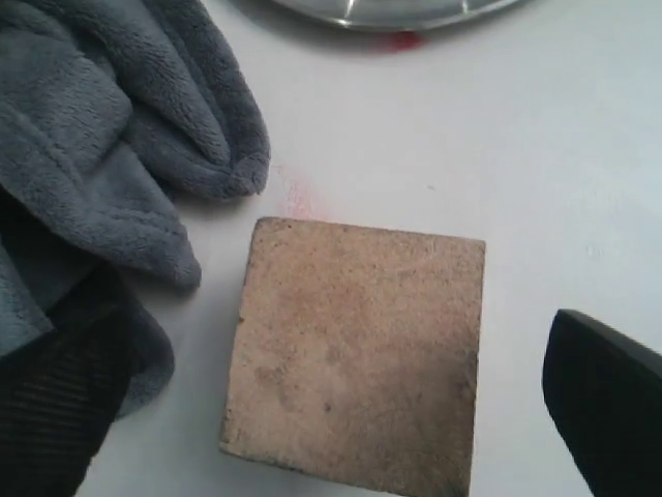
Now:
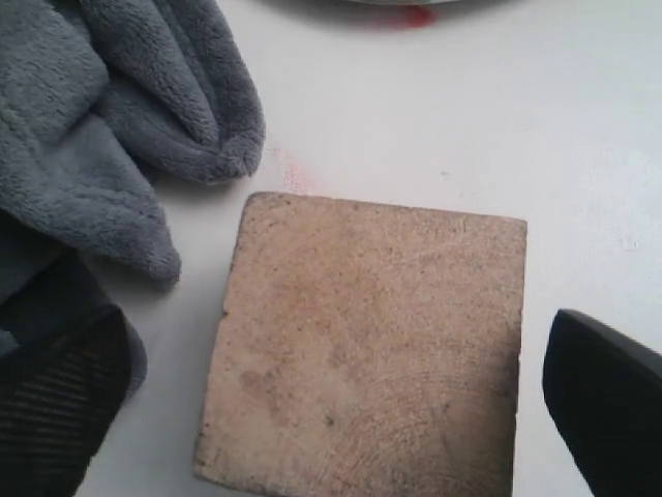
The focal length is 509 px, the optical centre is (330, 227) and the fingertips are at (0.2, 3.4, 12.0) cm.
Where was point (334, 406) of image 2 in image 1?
[330, 395]
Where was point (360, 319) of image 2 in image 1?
[350, 324]
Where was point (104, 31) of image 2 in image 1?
[127, 68]
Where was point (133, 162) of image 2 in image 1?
[158, 184]
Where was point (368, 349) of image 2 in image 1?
[357, 349]
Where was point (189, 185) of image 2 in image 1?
[206, 202]
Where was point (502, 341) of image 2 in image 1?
[464, 342]
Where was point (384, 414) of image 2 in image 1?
[370, 401]
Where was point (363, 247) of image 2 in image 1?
[352, 264]
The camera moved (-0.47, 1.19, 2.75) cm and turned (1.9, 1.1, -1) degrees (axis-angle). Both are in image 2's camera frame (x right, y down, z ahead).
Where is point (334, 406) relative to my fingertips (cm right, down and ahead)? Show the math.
Same point in image 1: (330, 395)
Lens distortion: small
With the camera's turn undone = (330, 395) rotated by (-1.9, -1.1, 1) degrees = (317, 414)
Disparity in x = 317 − 334 = -17 px
Pixels from centre = 317 − 330 = -13 px
Depth = (focal length × move right − pixels from centre × move ahead) / disparity = (509 × (-0.47) − (-13) × 2.75) / (-17) = (-239.23 − (-35.75)) / (-17) = -203.48 / (-17) = 12.0 cm
Right of the camera = (x − centre x) × depth / focal length = (334 − 330) × 12.0 / 509 = 0.1 cm
Down from the camera = (y − centre y) × depth / focal length = (406 − 227) × 12.0 / 509 = 4.2 cm
From the fingertips = (right, down, depth) − fingertips = (0.1, 4.2, 12.0) − (0.2, 3.4, 12.0) = (-0.1, 0.8, 0.0) cm
Between the fingers? yes
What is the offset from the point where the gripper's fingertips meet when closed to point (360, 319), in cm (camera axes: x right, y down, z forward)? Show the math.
Same point in image 1: (350, 324)
Lens distortion: small
With the camera's turn undone = (350, 324) rotated by (-1.9, -1.1, 1) degrees = (338, 342)
Disparity in y = 342 − 319 = 23 px
Pixels from centre = 342 − 227 = 115 px
Depth = (focal length × move down − pixels from centre × move ahead) / disparity = (509 × 1.19 − 115 × 2.75) / 23 = (605.71 − 316.25) / 23 = 289.46 / 23 = 12.6 cm
Right of the camera = (x − centre x) × depth / focal length = (360 − 330) × 12.6 / 509 = 0.7 cm
Down from the camera = (y − centre y) × depth / focal length = (319 − 227) × 12.6 / 509 = 2.3 cm
From the fingertips = (right, down, depth) − fingertips = (0.7, 2.3, 12.6) − (0.2, 3.4, 12.0) = (0.5, -1.1, 0.6) cm
Between the fingers? maybe
